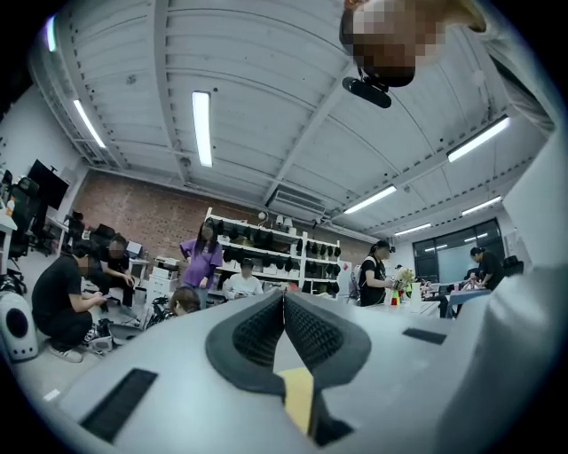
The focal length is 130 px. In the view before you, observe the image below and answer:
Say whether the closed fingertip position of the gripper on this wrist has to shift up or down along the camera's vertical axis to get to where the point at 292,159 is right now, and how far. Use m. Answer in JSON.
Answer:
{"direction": "up", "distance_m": 1.111}

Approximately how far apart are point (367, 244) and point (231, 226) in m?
4.882

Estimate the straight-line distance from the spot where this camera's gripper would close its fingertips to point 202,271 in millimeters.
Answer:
1717

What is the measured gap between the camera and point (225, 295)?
67.67 inches

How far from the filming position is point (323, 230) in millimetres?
3979

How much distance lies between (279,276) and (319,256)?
1.106 metres

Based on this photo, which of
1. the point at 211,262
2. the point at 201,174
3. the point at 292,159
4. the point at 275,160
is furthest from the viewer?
the point at 201,174

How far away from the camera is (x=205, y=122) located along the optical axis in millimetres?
1239

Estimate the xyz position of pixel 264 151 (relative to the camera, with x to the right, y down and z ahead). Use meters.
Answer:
(-0.309, -1.295, 2.097)

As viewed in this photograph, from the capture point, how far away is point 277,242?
322.7 centimetres

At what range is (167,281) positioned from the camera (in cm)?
179.3

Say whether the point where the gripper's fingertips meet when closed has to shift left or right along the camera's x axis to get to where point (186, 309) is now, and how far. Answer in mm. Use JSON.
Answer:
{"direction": "left", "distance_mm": 701}

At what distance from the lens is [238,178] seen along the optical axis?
2.827m

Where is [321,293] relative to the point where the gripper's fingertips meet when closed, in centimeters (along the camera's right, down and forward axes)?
(84.3, 142.8, 261.0)

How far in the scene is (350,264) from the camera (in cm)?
334.9

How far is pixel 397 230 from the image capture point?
3924 mm

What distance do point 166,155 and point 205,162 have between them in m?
1.354

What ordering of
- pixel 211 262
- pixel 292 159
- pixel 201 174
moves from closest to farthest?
pixel 211 262 < pixel 292 159 < pixel 201 174

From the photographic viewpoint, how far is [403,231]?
3.702 metres

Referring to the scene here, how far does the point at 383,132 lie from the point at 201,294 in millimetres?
3267

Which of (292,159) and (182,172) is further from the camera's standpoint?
(182,172)

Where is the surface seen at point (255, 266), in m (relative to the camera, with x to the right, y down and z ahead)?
(-0.508, 0.720, 2.357)

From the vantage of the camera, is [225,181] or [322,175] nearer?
[322,175]

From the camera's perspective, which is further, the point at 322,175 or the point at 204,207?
the point at 204,207

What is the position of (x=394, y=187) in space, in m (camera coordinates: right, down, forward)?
(1.927, -0.685, 1.883)

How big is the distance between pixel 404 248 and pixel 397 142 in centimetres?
453.7

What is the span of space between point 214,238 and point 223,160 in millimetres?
1623
